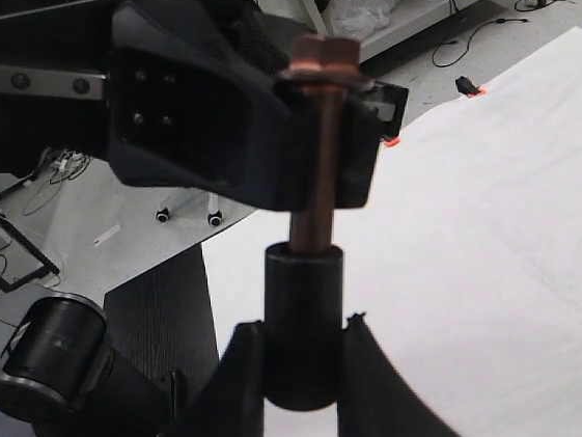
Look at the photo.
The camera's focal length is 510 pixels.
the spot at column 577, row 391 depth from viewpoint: 366 millimetres
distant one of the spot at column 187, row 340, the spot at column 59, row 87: The spot at column 187, row 340
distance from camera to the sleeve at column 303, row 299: 107 millimetres
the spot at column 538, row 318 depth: 420 millimetres
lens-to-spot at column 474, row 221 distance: 529 millimetres
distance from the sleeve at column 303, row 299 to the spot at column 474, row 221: 462 millimetres
